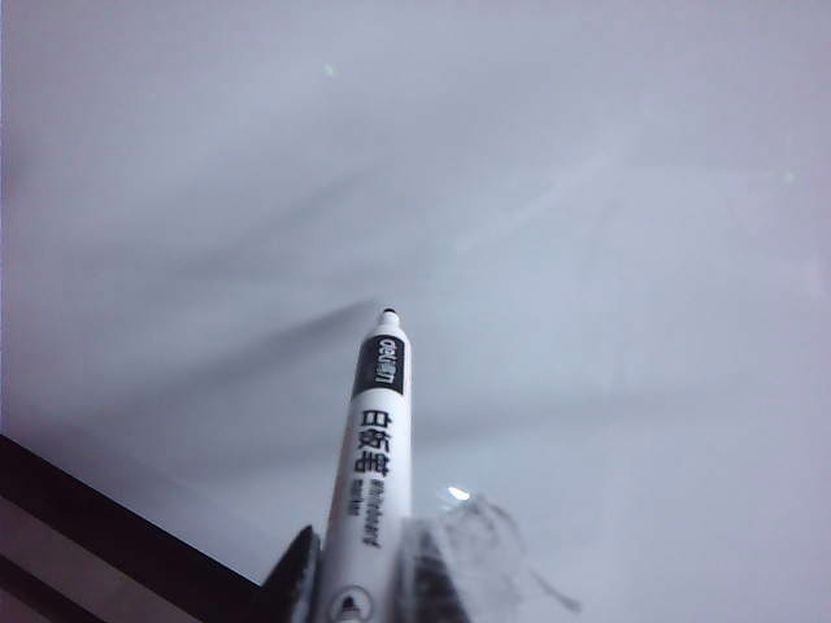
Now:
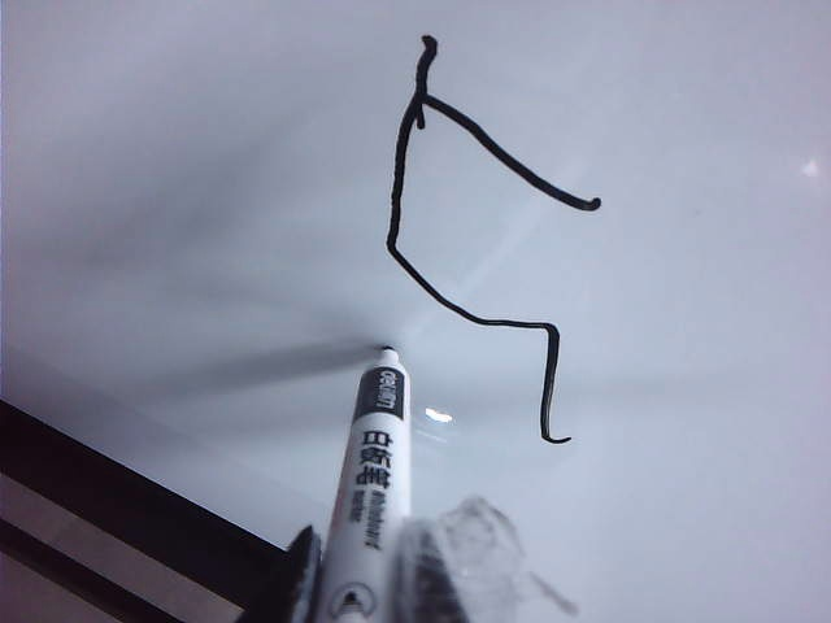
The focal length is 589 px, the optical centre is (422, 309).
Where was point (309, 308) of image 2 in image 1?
hidden
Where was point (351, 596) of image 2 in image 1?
on the gripper
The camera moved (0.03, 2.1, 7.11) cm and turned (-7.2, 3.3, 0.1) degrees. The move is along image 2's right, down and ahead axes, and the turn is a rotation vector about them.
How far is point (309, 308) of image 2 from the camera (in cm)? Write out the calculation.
Match in image 1: hidden, so can't triangulate
Depth ≈ 20.6 cm
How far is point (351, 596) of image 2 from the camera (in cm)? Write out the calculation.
Match in image 1: it moves with the camera, so can't triangulate
Depth ≈ 7.9 cm
